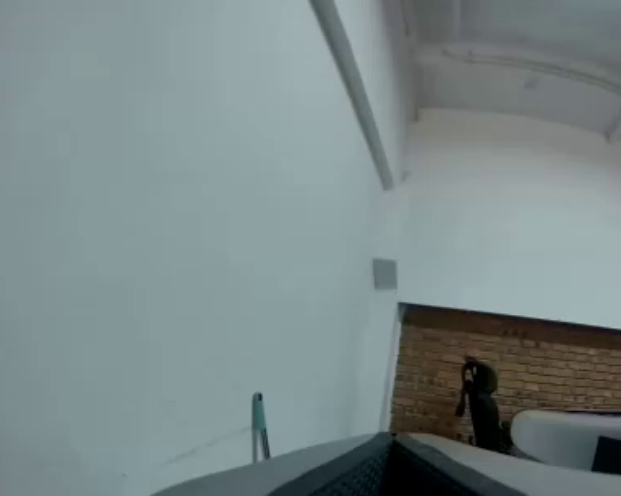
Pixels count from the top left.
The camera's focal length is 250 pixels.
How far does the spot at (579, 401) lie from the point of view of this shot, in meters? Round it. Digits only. 0.76
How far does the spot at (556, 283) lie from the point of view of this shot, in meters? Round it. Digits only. 1.01
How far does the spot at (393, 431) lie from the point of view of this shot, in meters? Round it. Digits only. 1.28
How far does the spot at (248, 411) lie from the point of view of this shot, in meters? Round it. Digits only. 0.55
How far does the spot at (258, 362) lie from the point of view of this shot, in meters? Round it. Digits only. 0.60
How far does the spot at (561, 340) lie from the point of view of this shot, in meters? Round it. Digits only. 0.97
